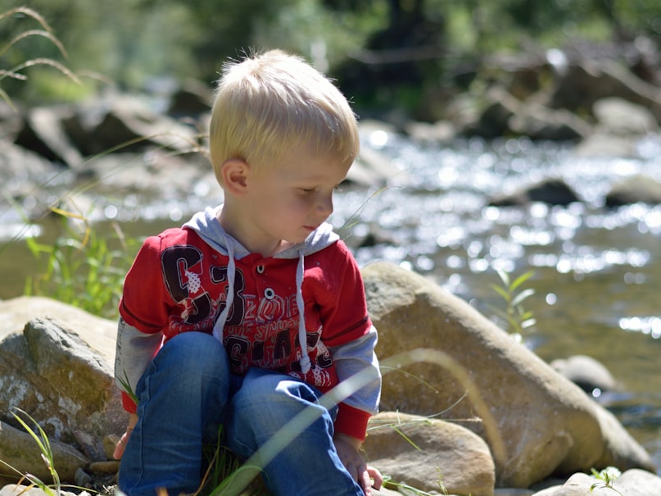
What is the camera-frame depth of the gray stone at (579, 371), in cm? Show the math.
Edge pixels: (550, 363), (615, 388)
Actual size parallel to the image plane ≈ 36.1 cm
Size in the image = √((615 - 550)² + (388 - 363)²) = 70 px
Focal length ≈ 910 px
Distance from the camera = focal length · actual size / size in the image = 910 · 36.1 / 70 = 469.3 cm
